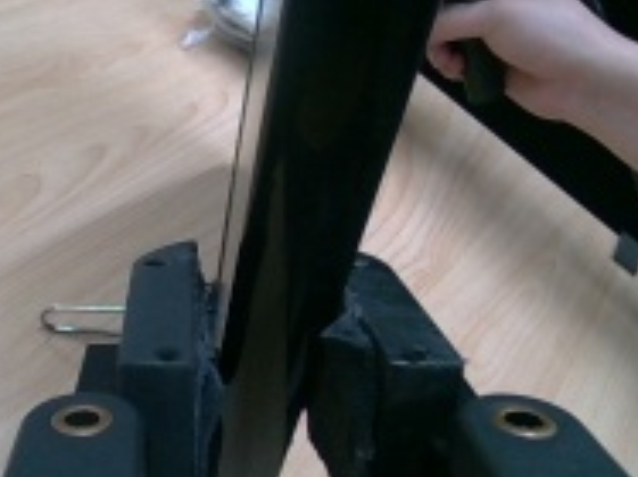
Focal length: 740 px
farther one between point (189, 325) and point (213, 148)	point (213, 148)
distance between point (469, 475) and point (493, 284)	42.7 centimetres
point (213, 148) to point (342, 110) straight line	37.1 centimetres
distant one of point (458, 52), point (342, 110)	point (458, 52)
